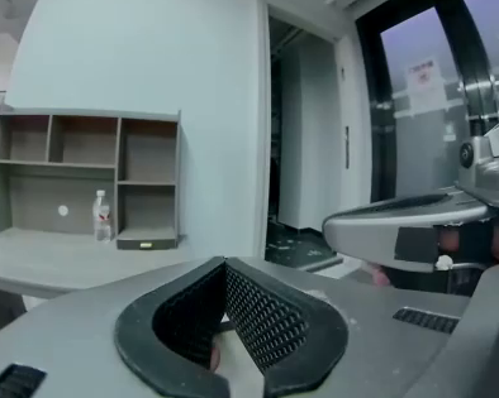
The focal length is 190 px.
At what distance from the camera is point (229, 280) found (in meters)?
0.106

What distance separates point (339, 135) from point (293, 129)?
0.564 metres

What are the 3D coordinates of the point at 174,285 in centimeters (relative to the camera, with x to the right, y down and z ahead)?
(-3.2, 3.9, 7.9)

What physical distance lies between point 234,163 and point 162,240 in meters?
0.529

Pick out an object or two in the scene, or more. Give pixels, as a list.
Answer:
- desk (51, 262)

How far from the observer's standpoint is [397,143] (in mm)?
1421

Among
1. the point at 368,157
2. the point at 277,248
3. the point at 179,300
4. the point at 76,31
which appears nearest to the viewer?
the point at 179,300

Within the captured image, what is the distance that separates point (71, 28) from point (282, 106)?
2147 mm

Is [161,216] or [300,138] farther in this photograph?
[300,138]

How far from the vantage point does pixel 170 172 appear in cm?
84.4

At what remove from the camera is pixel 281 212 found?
7.922 ft

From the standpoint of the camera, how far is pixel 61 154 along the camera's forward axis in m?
0.590

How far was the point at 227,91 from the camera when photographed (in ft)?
2.972

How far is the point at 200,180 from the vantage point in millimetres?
931

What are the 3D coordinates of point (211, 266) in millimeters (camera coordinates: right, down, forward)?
(-20, 37, 103)

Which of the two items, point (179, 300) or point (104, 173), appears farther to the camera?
point (104, 173)

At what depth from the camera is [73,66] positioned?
0.529m

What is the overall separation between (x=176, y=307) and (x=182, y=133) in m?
0.903
